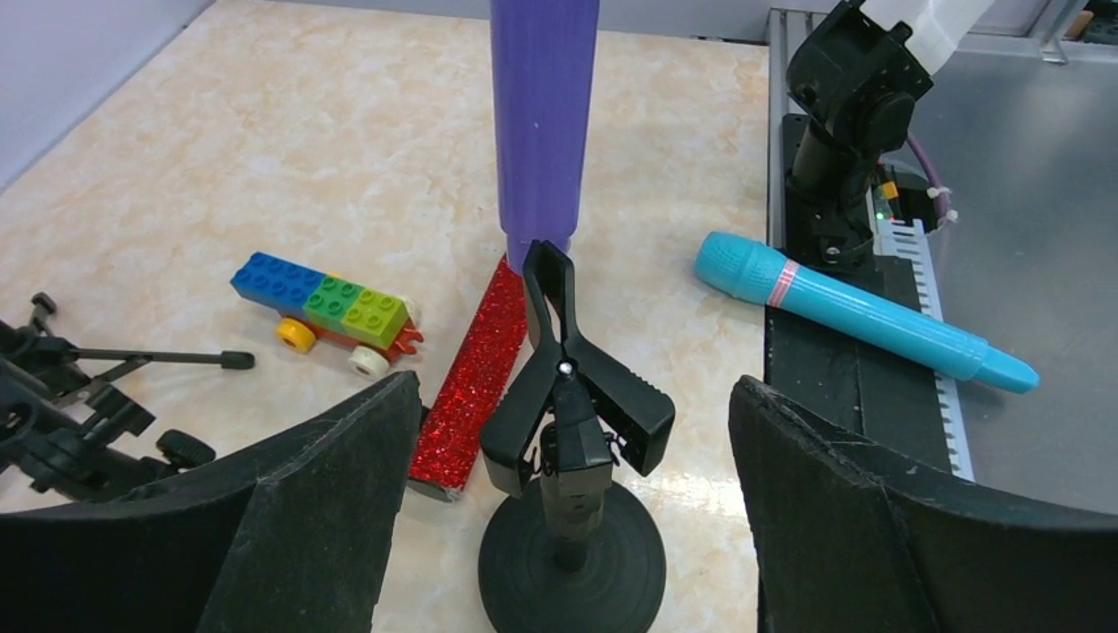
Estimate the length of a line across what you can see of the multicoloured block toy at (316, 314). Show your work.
True size ~ 13.8 cm
Edge pixels: (234, 287), (414, 347)
Size in the image = sqrt((414 - 234)**2 + (347 - 287)**2) = 190 px
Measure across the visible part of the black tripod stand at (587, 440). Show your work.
True size ~ 4.9 cm
Edge pixels: (481, 435), (666, 445)
Size in the image = sqrt((666 - 481)**2 + (445 - 435)**2) = 185 px
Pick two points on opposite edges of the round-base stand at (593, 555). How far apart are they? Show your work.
True size ~ 10.9 cm
Edge pixels: (480, 555), (665, 555)
Size in the image = 665 - 480 = 185 px
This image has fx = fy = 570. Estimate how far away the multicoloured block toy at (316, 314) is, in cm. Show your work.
Distance from the camera = focal length * true size / size in the image = 570 * 13.8 / 190 = 41.4 cm
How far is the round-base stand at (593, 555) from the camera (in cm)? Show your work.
Distance from the camera = focal length * true size / size in the image = 570 * 10.9 / 185 = 33.6 cm
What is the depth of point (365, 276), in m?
0.47
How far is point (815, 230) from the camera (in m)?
0.47
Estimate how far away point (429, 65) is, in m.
0.64
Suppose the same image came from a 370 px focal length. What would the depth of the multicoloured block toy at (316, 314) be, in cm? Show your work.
Distance from the camera = focal length * true size / size in the image = 370 * 13.8 / 190 = 26.9 cm
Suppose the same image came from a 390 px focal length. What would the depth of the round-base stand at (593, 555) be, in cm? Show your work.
Distance from the camera = focal length * true size / size in the image = 390 * 10.9 / 185 = 23.0 cm
